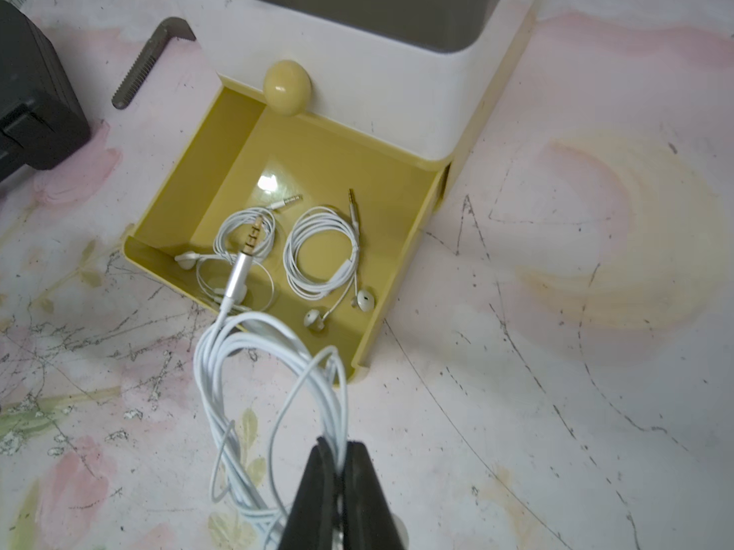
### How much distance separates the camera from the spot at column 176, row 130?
~33.8 centimetres.

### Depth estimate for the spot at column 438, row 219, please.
~28.4 centimetres.

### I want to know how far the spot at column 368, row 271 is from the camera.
~27.2 centimetres.

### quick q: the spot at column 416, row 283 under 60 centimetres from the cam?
Yes.

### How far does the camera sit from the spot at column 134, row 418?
~25.9 centimetres.

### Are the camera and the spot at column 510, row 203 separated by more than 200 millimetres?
Yes.

